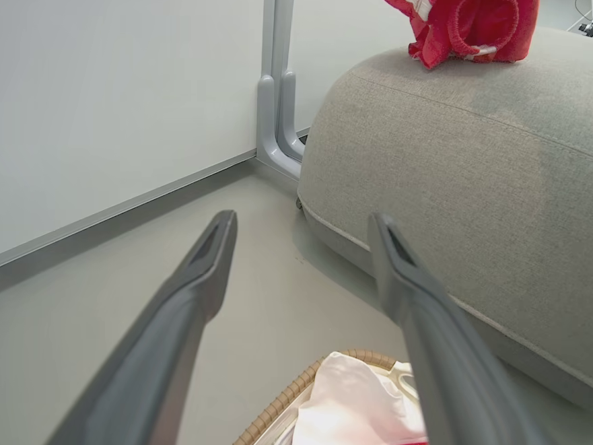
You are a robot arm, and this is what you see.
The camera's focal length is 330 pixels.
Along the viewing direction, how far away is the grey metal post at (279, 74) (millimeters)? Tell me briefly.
The camera sees the grey metal post at (279, 74) at a depth of 634 mm.
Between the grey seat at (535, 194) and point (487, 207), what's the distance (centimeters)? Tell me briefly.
The grey seat at (535, 194) and point (487, 207) sit about 4.2 cm from each other.
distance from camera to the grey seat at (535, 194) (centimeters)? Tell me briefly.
Relative to the camera, the grey seat at (535, 194) sits at a depth of 30.5 cm.
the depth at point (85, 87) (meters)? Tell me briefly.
The range from the camera to point (85, 87) is 0.390 m.
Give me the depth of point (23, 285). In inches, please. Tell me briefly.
Looking through the camera, point (23, 285) is about 17.1 in away.
